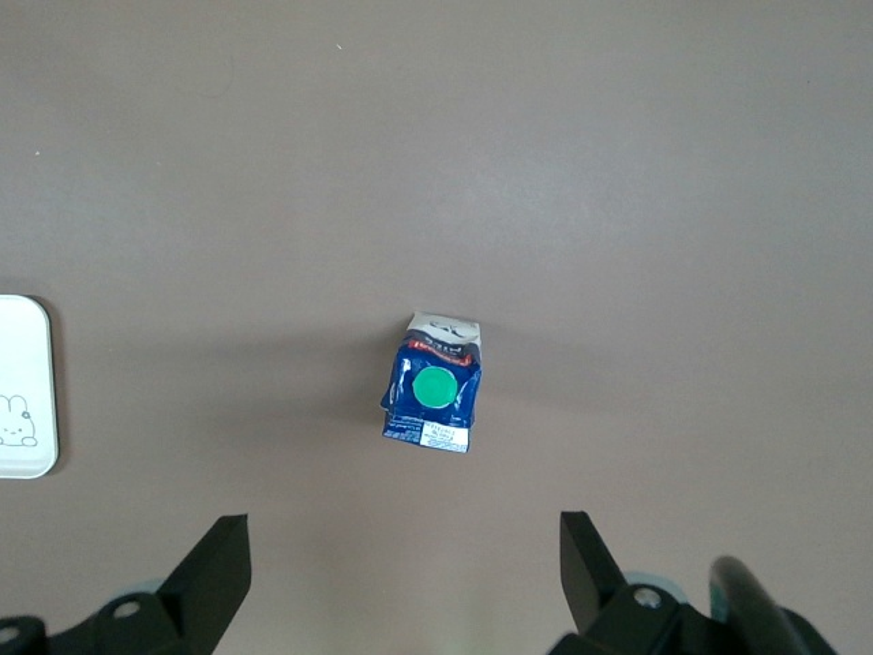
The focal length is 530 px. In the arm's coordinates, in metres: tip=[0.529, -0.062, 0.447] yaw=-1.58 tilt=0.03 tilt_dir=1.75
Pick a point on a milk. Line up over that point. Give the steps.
Milk: pixel (437, 388)
Going straight down, the gripper lands at: (433, 366)
Error right in the picture ≈ 0.003 m
Error up in the picture ≈ -0.017 m
Picture right, in the arm's axes = (cos(yaw), sin(yaw)) = (cos(-1.58), sin(-1.58)) = (-0.009, -1.000)
Picture up, in the arm's axes = (-sin(yaw), cos(yaw)) = (1.000, -0.009)
Move = error right * picture right + error up * picture up = 0.003 * (-0.009, -1.000) + (-0.017) * (1.000, -0.009) = (-0.017, -0.003) m
Target = tip + move = (0.529, -0.062) + (-0.017, -0.003) = (0.512, -0.065) m
Distance to move = sqrt((-0.017)^2 + (-0.003)^2) = 0.017 m
Lined up to begin with (within 0.02 m)? 0.017 < 0.02, so yes
